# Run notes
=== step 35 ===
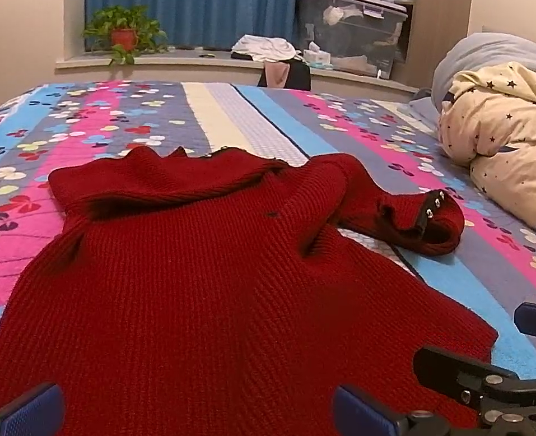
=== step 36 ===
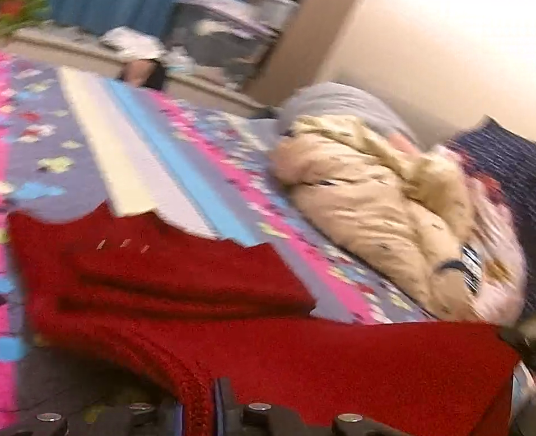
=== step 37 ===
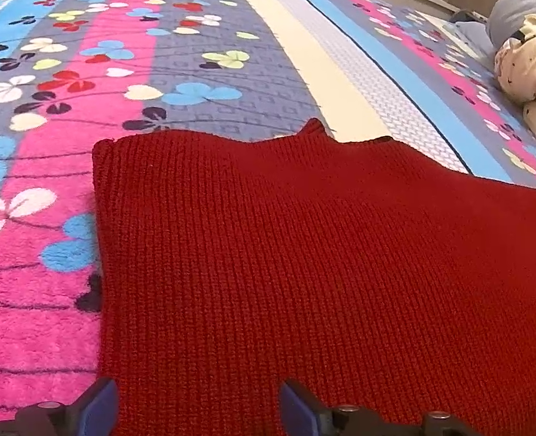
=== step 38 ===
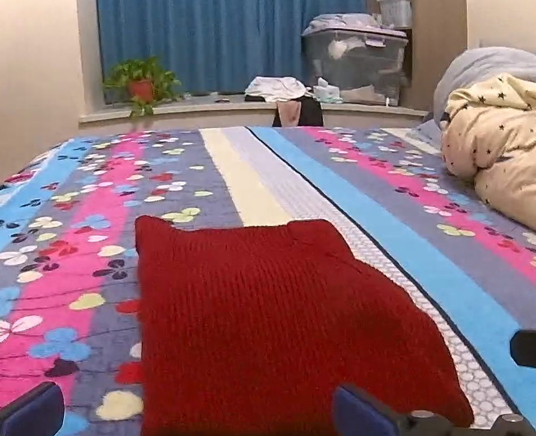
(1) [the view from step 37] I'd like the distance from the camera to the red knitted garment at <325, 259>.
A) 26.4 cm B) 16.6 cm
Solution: A)
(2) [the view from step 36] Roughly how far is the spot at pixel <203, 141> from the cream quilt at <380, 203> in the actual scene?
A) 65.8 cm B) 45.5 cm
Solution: A)
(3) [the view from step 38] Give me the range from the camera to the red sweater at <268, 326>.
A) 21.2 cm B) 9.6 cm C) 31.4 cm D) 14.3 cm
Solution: C)
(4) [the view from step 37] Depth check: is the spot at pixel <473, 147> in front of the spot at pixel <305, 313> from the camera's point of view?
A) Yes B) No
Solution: B)
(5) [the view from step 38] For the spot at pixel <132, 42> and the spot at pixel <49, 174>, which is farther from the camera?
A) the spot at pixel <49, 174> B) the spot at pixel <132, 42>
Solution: B)
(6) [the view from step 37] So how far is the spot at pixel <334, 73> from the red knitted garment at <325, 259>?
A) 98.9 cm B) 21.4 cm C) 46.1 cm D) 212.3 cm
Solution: C)
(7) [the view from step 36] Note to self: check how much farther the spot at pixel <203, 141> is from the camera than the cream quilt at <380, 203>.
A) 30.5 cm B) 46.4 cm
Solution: A)
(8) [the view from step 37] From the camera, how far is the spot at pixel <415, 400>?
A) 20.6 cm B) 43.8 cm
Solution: A)
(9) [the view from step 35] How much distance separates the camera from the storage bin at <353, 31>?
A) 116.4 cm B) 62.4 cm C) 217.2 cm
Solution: C)
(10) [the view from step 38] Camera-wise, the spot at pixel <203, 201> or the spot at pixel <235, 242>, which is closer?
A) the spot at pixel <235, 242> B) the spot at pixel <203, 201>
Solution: A)
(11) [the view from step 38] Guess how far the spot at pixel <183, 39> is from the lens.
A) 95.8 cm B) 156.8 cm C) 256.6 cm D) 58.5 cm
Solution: C)
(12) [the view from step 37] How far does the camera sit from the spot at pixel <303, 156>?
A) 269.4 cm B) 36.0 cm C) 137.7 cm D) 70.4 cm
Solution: B)
